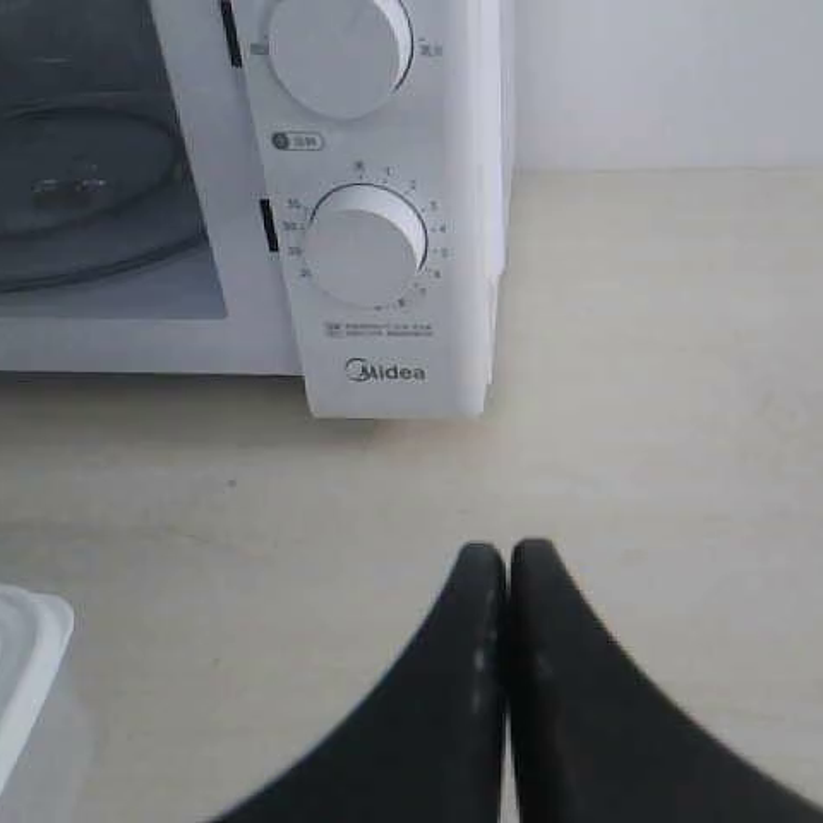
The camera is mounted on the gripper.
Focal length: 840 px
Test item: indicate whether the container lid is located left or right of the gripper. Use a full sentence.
Measured against the claw, the container lid lies left.

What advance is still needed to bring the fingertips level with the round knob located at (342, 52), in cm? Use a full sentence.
In the gripper's forward direction, the gap from the tips to the round knob located at (342, 52) measures 19 cm.

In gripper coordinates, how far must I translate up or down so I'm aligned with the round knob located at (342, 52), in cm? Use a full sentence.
In the gripper frame, the vertical correction needed to align with the round knob located at (342, 52) is 7 cm up.

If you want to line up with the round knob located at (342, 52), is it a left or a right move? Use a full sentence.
The round knob located at (342, 52) is positioned to the gripper's left.

